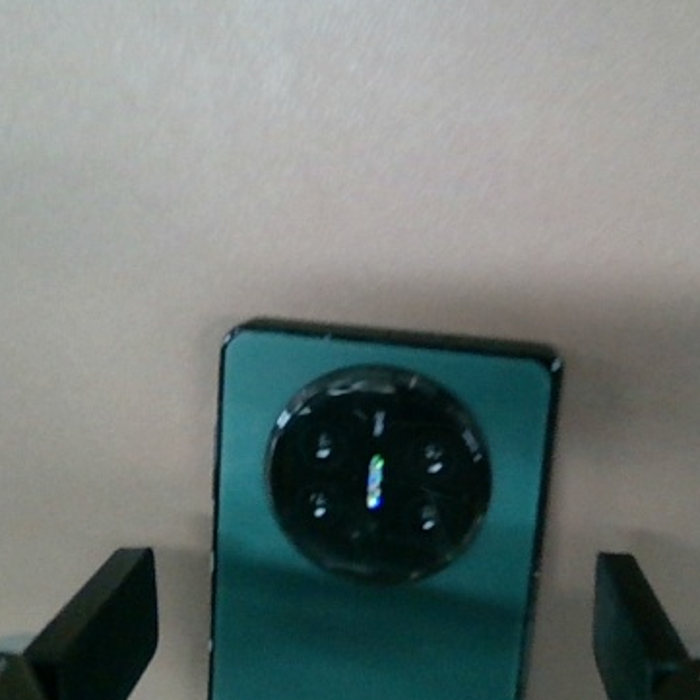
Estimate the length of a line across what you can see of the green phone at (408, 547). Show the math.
Physical span ≈ 6.8 cm
Endpoints: (216, 538), (539, 554)
Span in pixels = √((539 − 216)² + (554 − 538)²) = 323 px
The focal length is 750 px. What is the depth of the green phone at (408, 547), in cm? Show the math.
Distance = focal length × physical span ÷ span in pixels = 750 × 6.8 ÷ 323 = 15.8 cm
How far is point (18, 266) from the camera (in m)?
0.168
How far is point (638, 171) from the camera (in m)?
0.156
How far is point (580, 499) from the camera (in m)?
0.166
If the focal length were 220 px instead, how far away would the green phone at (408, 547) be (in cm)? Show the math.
Distance = focal length × physical span ÷ span in pixels = 220 × 6.8 ÷ 323 = 4.6 cm
